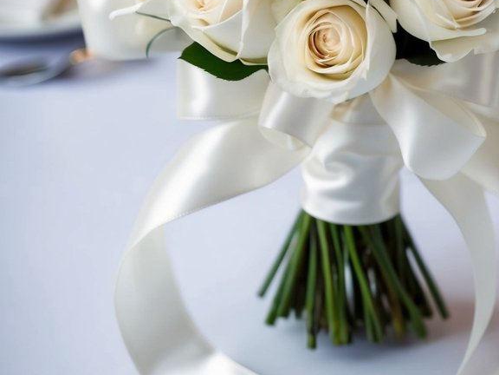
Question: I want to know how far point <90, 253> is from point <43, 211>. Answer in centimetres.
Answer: Roughly 4.9 cm.

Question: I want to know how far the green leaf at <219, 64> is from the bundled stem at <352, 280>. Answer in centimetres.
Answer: Roughly 14.9 cm.

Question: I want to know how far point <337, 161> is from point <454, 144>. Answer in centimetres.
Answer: Roughly 6.9 cm.

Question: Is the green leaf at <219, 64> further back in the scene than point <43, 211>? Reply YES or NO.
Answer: NO.

